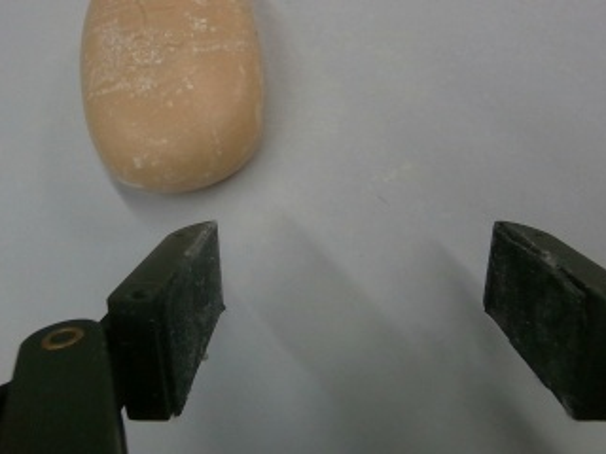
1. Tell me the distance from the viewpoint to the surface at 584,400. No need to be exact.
Estimated at 6cm.
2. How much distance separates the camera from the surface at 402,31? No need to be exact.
Depth: 15cm.
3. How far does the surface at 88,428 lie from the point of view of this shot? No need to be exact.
Roughly 5cm from the viewpoint.
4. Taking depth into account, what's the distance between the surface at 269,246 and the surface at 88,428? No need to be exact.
About 8cm apart.
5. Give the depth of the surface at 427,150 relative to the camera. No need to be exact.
Around 13cm.
